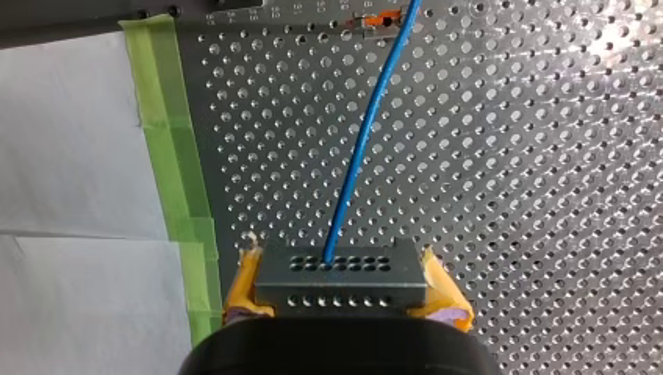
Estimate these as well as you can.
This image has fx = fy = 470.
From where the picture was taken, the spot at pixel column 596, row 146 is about 40.4 cm away.
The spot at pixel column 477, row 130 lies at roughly 41.7 cm from the camera.
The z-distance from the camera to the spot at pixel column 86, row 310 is 55.0 cm.
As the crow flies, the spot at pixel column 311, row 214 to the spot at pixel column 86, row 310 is 30.2 cm.
